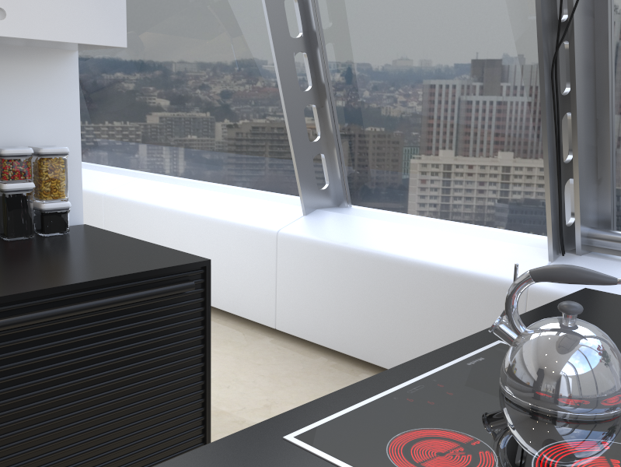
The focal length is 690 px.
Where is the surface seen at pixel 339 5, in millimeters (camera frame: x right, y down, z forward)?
(153, -1207, 3644)

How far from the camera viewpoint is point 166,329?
211cm

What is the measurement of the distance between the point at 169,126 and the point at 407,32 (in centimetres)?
241

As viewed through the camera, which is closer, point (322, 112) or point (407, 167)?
point (407, 167)

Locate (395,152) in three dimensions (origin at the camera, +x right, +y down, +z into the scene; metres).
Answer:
(0.47, -0.45, 3.77)

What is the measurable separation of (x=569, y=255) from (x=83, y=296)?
207 centimetres

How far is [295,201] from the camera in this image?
4.37 metres

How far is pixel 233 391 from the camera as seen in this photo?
10.7ft

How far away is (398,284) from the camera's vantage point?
333 cm

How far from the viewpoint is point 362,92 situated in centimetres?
377

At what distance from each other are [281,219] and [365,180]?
0.54 metres

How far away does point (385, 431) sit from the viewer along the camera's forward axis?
1057mm

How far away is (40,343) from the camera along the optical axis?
1836 mm

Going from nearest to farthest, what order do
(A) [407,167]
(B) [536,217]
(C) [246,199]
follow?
(B) [536,217] < (A) [407,167] < (C) [246,199]

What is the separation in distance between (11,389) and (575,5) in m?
2.30

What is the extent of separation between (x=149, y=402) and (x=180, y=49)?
10.6 ft

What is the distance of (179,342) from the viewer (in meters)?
2.16

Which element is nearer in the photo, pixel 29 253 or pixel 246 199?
pixel 29 253

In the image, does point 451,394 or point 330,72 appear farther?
point 330,72

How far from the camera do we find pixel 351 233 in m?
3.67

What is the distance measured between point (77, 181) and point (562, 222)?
2.01 metres

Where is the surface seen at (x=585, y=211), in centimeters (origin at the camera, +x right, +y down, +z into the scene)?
(119, -10, 294)

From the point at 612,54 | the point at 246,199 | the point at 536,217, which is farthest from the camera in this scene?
the point at 246,199
